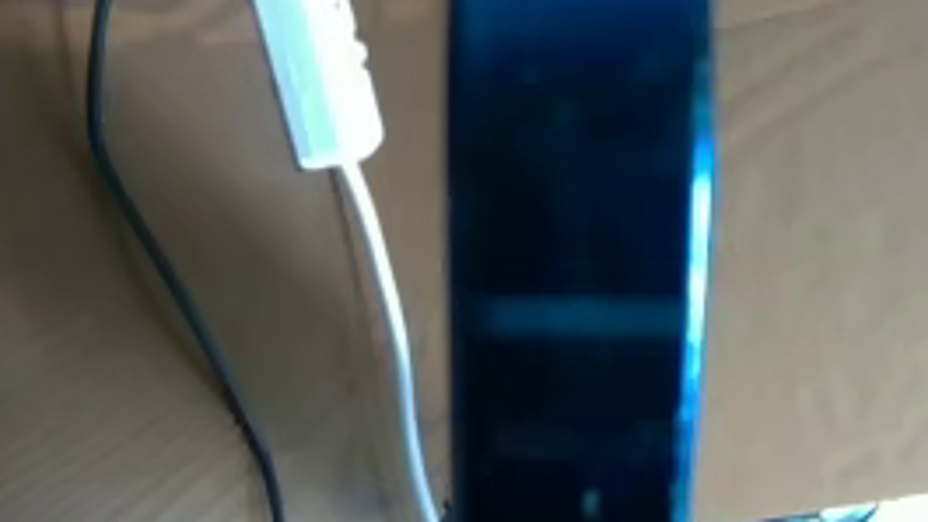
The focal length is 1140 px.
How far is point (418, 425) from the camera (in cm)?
58.6
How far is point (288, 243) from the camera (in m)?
0.502
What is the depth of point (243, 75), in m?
0.494
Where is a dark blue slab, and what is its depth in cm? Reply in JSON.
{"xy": [576, 229], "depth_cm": 5.5}
